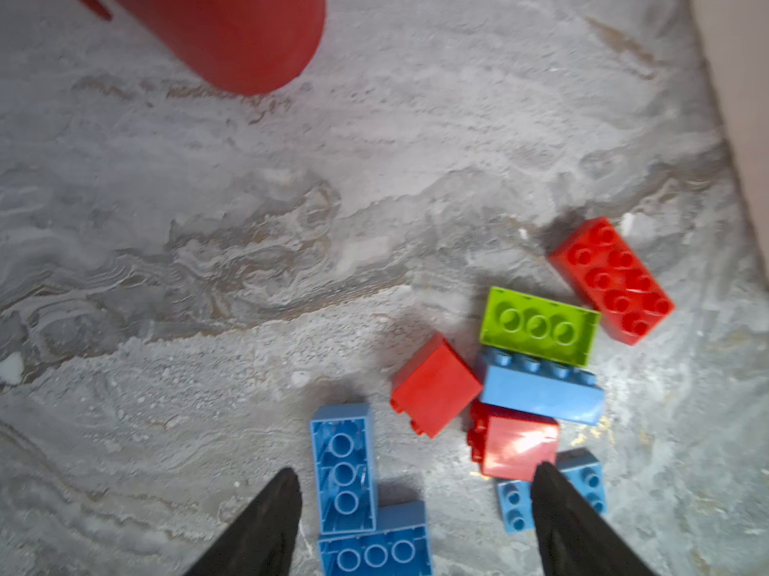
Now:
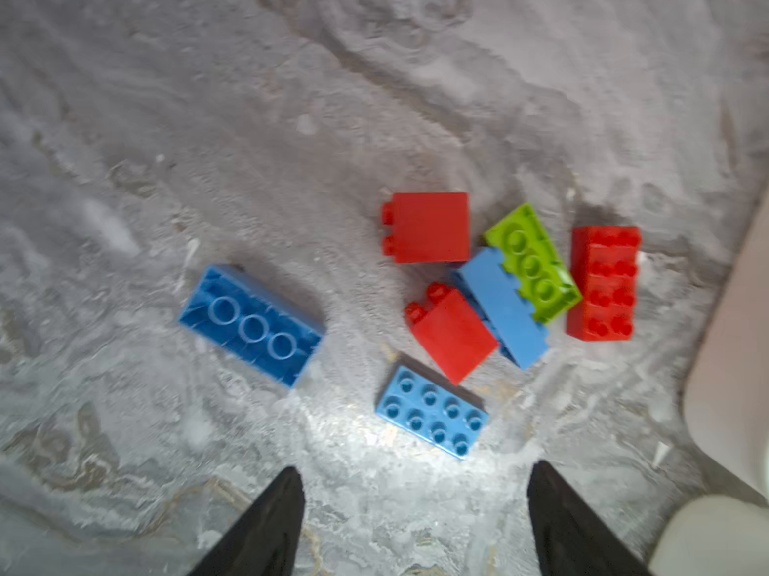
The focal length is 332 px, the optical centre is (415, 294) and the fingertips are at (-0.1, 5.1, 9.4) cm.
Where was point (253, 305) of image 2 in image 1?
[364, 539]
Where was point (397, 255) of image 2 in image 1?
[426, 431]
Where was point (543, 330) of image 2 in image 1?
[586, 378]
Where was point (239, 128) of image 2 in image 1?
[264, 421]
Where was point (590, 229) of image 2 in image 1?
[562, 254]
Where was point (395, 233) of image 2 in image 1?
[412, 416]
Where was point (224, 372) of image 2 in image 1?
out of view
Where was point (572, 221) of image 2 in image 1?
[542, 252]
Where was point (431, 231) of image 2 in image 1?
[437, 392]
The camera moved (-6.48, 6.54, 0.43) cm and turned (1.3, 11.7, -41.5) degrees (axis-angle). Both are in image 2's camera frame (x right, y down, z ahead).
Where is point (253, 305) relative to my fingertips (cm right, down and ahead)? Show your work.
In image 1: (364, 539)
Lens distortion: small, but non-square pixels can throw off triangulation
Depth ≈ 17.0 cm
Right of the camera = (x − centre x) × depth ÷ focal length = (253 − 415) × 17.0 ÷ 332 = -8.3 cm
Down from the camera = (y − centre y) × depth ÷ focal length = (305 − 294) × 17.0 ÷ 332 = 0.6 cm
Offset = (right, down, depth) − fingertips = (-8.3, 0.6, 17.0) − (-0.1, 5.1, 9.4) = (-8.2, -4.5, 7.6) cm
Between the fingers? no
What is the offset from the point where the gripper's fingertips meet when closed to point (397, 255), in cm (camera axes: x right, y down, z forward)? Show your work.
In image 1: (426, 431)
Lens distortion: small
Corrected for the turn = (426, 431) rotated by (-1.3, -11.7, 41.5) degrees = (261, 392)
Shift in y = 392 − 255 = 137 px
Pixels from centre = 392 − 294 = 98 px
Depth = (focal length × move down − pixels from centre × move ahead) ÷ shift = (332 × 6.54 − 98 × 0.43) ÷ 137 = (2171.28 − 42.14) ÷ 137 = 2129.14 ÷ 137 = 15.5 cm
Right of the camera = (x − centre x) × depth ÷ focal length = (397 − 415) × 15.5 ÷ 332 = -0.8 cm
Down from the camera = (y − centre y) × depth ÷ focal length = (255 − 294) × 15.5 ÷ 332 = -1.8 cm
Offset = (right, down, depth) − fingertips = (-0.8, -1.8, 15.5) − (-0.1, 5.1, 9.4) = (-0.7, -6.9, 6.1) cm
Between the fingers? no
